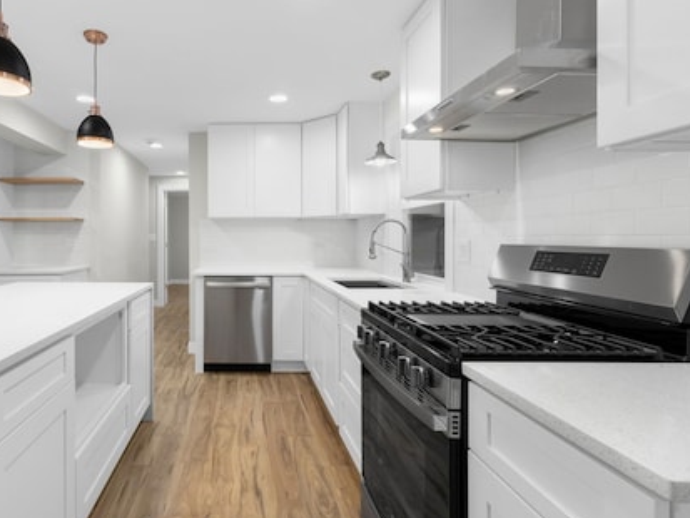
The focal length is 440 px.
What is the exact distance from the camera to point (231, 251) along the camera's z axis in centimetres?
462

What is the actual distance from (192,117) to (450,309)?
10.7ft

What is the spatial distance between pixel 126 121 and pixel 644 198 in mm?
4168

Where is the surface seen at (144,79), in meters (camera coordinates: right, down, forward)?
(-1.48, -1.32, 2.97)

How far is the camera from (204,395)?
338 centimetres

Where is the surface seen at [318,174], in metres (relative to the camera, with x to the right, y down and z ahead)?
(-0.29, -0.82, 4.20)

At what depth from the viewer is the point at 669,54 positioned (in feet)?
3.30

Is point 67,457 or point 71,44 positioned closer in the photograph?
point 67,457

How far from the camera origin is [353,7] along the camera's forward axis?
7.17 feet

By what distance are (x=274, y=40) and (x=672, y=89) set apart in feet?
6.79

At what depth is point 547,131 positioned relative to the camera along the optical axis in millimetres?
1991

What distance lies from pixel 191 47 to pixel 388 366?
2.17 m

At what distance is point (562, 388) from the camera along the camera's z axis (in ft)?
3.41

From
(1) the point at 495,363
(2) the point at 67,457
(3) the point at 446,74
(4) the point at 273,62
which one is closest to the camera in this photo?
(1) the point at 495,363

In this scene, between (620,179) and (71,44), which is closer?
(620,179)

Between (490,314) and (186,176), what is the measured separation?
286 inches

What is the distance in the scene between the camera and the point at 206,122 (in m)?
4.22

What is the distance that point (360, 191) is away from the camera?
12.6 ft

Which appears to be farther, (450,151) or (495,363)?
(450,151)

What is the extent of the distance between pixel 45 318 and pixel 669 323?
201cm

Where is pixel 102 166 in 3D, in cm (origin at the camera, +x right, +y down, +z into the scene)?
(-287, -110, 477)

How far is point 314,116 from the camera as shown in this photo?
4152 mm

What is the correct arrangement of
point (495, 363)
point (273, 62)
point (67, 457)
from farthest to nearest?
point (273, 62)
point (67, 457)
point (495, 363)
